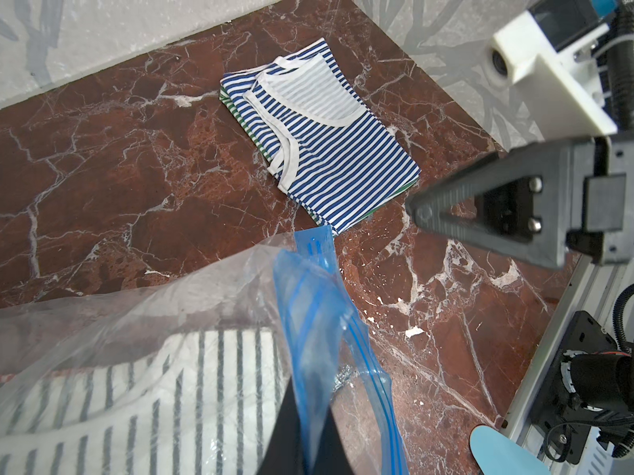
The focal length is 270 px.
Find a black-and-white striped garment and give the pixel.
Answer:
[124,394]

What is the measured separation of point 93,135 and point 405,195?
0.450 meters

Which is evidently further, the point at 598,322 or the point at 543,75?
the point at 598,322

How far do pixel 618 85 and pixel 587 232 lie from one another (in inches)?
2.95

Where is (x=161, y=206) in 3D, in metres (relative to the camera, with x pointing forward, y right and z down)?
(0.331, -0.199, -0.037)

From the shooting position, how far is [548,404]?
372 mm

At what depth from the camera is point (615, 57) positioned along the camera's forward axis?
0.492 feet

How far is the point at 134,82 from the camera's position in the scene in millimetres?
375

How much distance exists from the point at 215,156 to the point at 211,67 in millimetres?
159

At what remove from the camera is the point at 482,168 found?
0.161 m

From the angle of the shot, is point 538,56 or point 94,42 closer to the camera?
point 538,56

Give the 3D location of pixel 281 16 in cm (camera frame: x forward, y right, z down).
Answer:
(50.3, -6.8, -39.5)

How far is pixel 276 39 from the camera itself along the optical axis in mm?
478

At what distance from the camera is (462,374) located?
0.364 metres

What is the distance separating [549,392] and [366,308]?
10.85 inches

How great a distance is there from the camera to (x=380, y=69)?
1.727 feet

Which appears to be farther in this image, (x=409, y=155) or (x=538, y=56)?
(x=409, y=155)

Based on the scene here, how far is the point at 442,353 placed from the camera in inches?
14.41
